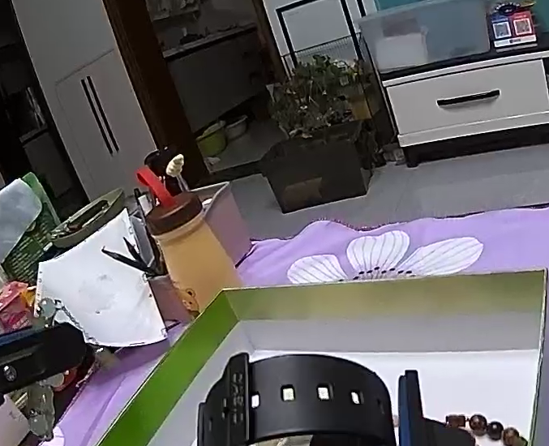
Operator: How far apart are the point at (344, 177) and the point at (326, 113) in real space, point to point in m?
Robot: Roughly 0.35 meters
Operator: I want to know how far the point at (344, 177) is from the camera. [m]
Robot: Roughly 1.89 meters
Operator: distance from camera to the point at (159, 145) in m?
Robot: Roughly 2.83 meters
Operator: Camera distance of the point at (311, 143) in m?
Robot: Roughly 1.93 meters
Operator: Which has the lower depth value, the point at (460, 182) or the point at (435, 302)?
Robot: The point at (435, 302)
